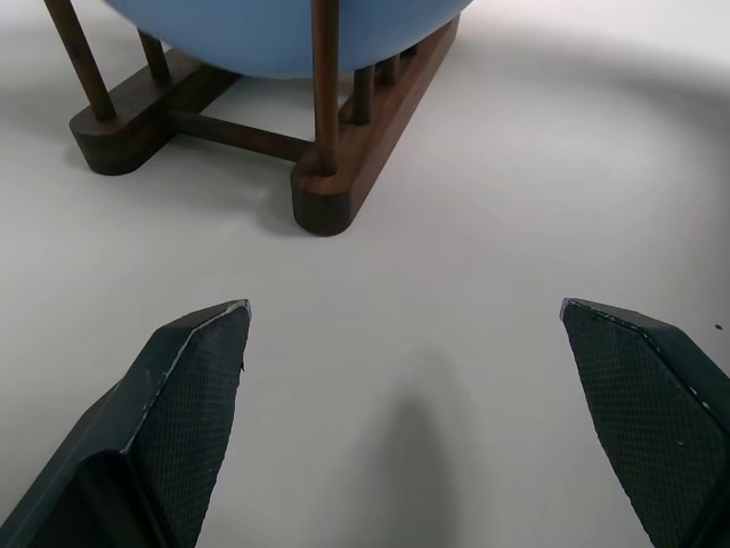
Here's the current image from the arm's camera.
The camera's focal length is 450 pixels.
Point (218, 231) or point (648, 343): which one is nearer the camera?
Answer:
Point (648, 343).
How far apart are point (362, 482) and point (397, 80) in real space, point to point? (in cm)
Answer:
About 16.9 centimetres.
Point (338, 259) is how far from the camera? (in cm)
Answer:
About 15.7 centimetres.
need distance point (667, 451) to point (362, 94)
(in cm)
Answer:
About 15.4 centimetres.
From the camera's point of view, is point (362, 94) or point (667, 451) farther away?
Answer:
Point (362, 94).
How far away does point (397, 80) sit from the point where this was shot? (in cm)
Answer:
About 20.3 centimetres.
distance from camera to point (362, 482)? (in cm)
Answer:
About 11.0 centimetres.
